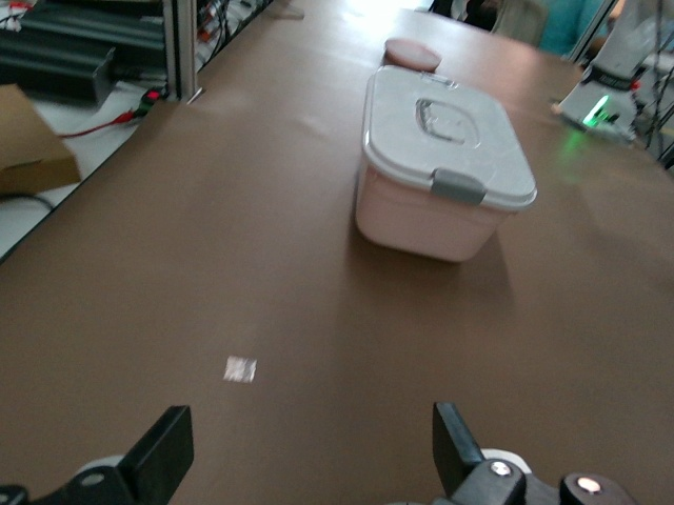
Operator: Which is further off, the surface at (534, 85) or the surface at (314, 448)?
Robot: surface at (534, 85)
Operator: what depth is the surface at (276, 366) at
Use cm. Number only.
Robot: 44.0
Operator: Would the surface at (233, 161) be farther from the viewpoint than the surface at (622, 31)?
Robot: no
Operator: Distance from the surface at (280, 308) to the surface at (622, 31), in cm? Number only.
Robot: 118.8
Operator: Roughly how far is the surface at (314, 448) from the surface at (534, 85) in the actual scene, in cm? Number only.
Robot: 140.6
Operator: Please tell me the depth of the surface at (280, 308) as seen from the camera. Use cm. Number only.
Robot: 49.3
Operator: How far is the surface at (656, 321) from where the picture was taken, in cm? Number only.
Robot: 64.0
